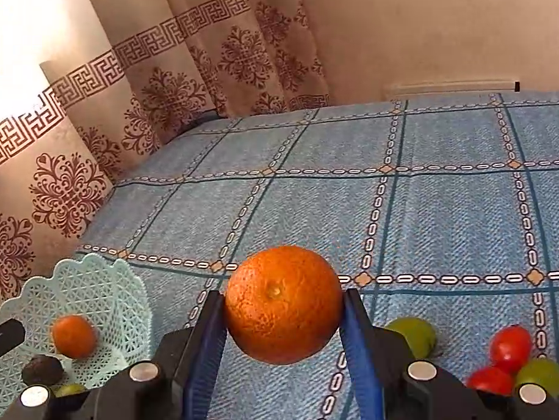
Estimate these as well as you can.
Question: Would the green fruit at (x=420, y=334) need a longer hook than the orange at (x=284, y=298) to pull it in to the camera?
Answer: Yes

Question: If you pull the basket at (x=94, y=287) toward the centre of the photo, on which side of it are you, right or left?
Answer: Right

Question: If this were one lens of a stereo pair, which would show the smaller disparity between left and right images: the green fruit at (x=420, y=334) or the orange at (x=284, y=298)?
Answer: The green fruit

Question: If the orange at (x=284, y=298) tows the green fruit at (x=420, y=334) behind it, which way is the pair heading in the image, right or left?
Answer: Left

Question: The basket at (x=94, y=287) lands on which side, right or left, if the image is flipped top-to-bottom?
Answer: Left

